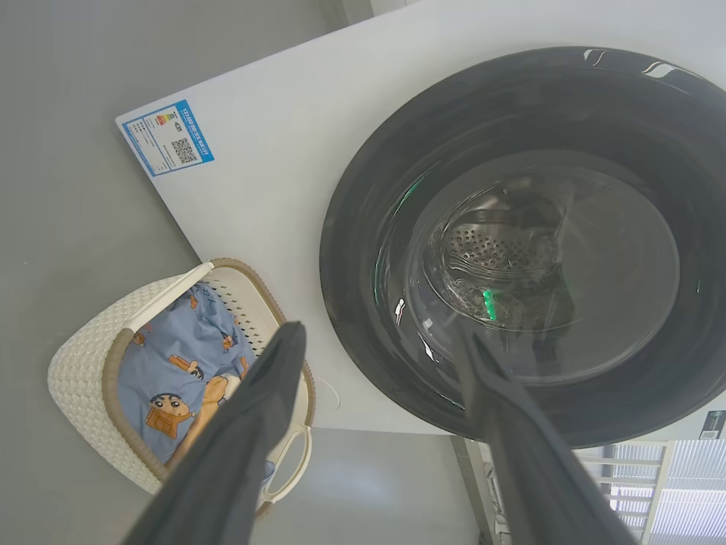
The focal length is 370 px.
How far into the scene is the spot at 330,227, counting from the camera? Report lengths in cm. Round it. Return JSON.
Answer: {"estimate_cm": 40}
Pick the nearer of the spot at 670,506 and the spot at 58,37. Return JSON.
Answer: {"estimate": "spot at 58,37"}
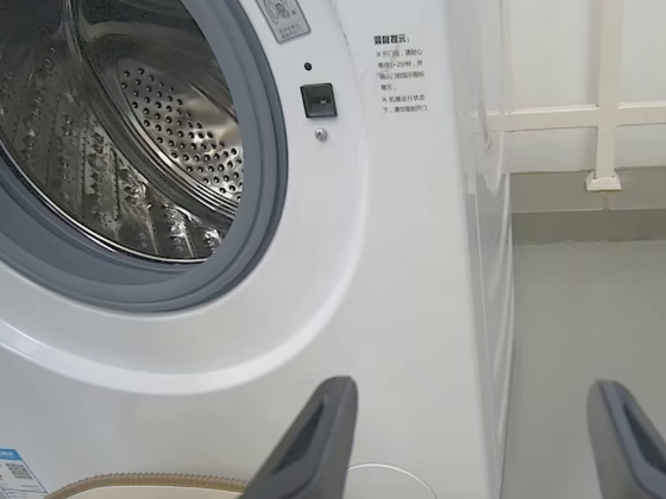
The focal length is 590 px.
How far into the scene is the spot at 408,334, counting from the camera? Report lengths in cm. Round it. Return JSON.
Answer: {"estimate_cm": 44}
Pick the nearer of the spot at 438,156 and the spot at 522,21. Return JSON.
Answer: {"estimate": "spot at 438,156"}
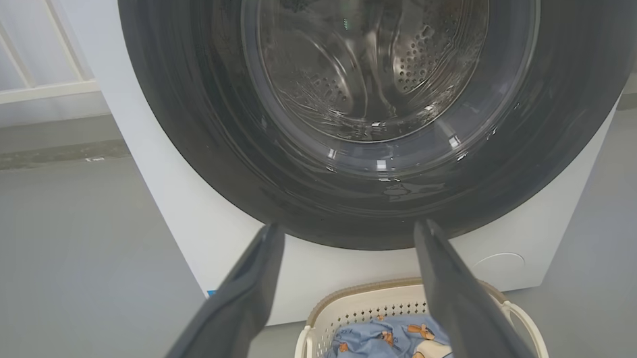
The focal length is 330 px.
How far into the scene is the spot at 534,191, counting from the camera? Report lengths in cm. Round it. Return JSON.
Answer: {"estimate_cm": 37}
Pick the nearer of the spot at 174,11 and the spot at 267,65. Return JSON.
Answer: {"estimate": "spot at 174,11"}
